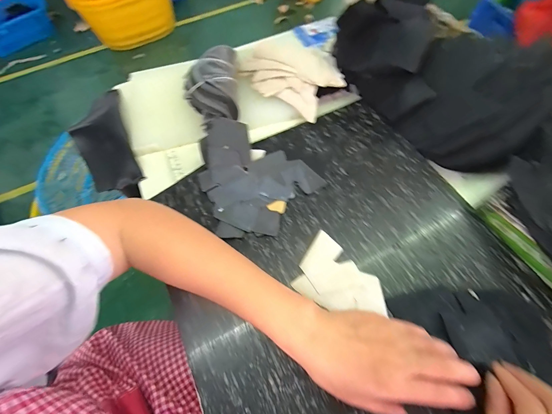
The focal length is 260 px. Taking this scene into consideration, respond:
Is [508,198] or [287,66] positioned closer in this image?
[508,198]

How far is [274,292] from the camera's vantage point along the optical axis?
25.4 centimetres

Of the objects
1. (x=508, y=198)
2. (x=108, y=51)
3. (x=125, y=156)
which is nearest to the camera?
(x=508, y=198)

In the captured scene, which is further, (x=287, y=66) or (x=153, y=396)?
(x=287, y=66)

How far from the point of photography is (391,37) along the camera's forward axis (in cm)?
37.8

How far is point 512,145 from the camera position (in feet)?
1.07

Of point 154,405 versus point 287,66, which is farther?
point 287,66

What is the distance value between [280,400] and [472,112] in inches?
16.20

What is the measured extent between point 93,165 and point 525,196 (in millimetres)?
586

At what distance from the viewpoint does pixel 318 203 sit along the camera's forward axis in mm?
364

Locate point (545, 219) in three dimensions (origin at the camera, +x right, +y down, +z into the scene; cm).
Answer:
(30.3, 1.4, 29.3)

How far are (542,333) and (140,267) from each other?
1.363ft

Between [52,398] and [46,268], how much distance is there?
0.12 m

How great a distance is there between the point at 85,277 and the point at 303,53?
445mm

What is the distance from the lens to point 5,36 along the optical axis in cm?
183.2

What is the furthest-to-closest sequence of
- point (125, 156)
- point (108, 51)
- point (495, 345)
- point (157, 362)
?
point (108, 51) > point (125, 156) > point (157, 362) > point (495, 345)

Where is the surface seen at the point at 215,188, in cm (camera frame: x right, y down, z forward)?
(-8.7, -2.7, 37.4)

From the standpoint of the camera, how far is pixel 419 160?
1.286 ft

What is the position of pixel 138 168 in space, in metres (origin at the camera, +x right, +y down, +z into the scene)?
(-0.223, -0.062, 0.422)

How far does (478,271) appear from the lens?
1.016 ft

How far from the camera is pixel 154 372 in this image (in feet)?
1.23

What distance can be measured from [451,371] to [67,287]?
31.8 cm

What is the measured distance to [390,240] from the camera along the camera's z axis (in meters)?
0.33
